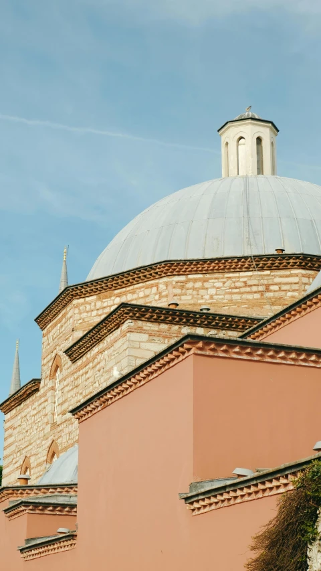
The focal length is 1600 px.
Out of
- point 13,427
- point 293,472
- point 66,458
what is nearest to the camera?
point 293,472

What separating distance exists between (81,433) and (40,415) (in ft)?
43.9

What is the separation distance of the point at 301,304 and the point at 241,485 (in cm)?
661

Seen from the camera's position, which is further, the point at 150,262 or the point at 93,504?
the point at 150,262

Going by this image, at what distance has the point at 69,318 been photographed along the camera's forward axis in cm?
3018

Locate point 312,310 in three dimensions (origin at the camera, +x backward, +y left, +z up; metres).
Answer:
(-19.02, -1.80, -0.29)

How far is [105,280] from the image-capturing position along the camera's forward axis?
29.1 meters

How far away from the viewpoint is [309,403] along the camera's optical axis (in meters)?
15.6

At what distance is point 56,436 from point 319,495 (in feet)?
61.0

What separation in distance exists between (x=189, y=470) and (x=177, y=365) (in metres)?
1.37

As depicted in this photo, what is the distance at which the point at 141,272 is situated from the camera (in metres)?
28.5

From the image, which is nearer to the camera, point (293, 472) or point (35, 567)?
point (293, 472)

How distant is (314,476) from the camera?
38.3ft

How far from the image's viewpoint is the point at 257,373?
15308 mm

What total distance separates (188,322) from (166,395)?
9978 mm

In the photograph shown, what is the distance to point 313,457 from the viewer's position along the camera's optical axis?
11.7 metres

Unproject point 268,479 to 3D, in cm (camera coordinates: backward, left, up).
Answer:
(-1240, -84, -150)

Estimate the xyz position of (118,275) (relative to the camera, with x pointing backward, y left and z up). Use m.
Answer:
(-28.86, 0.76, 0.18)

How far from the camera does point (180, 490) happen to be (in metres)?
14.4

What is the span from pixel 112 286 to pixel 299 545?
57.6 feet

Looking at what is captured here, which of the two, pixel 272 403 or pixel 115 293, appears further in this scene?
pixel 115 293

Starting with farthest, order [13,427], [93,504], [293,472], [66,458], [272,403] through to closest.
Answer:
[13,427]
[66,458]
[93,504]
[272,403]
[293,472]

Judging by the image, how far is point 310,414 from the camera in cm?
1555
